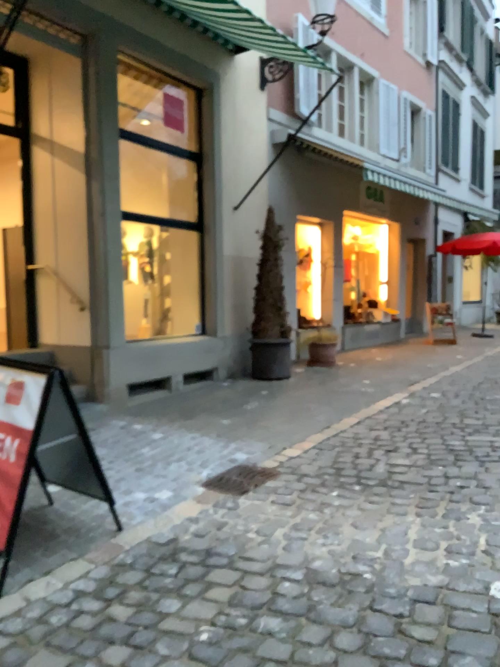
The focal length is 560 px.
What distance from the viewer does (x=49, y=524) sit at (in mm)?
3191

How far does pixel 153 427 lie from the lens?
499cm

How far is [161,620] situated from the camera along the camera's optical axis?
2268 mm

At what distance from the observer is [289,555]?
2.73m

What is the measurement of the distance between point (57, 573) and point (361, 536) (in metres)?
1.52

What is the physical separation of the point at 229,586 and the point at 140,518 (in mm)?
945

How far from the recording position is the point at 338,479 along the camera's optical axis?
3.77 meters

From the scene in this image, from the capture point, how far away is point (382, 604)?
2229 mm

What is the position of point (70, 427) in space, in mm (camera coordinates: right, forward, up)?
(-1268, 3982, -717)

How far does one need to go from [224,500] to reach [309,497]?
53cm

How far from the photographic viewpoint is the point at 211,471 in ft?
13.0

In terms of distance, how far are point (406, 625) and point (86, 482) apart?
2.14m

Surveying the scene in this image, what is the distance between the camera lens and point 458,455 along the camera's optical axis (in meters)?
4.05

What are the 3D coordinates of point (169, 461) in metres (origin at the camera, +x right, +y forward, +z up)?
(-0.59, 4.17, -1.00)

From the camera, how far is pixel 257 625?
7.09 feet

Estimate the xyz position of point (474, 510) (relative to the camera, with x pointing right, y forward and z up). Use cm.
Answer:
(125, 312, -102)
